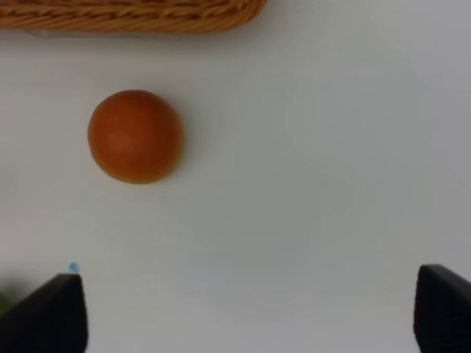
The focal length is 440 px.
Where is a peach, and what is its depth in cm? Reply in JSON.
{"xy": [135, 136], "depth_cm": 29.3}
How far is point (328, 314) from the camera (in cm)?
32.6
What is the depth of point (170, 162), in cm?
31.1
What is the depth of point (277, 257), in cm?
33.2
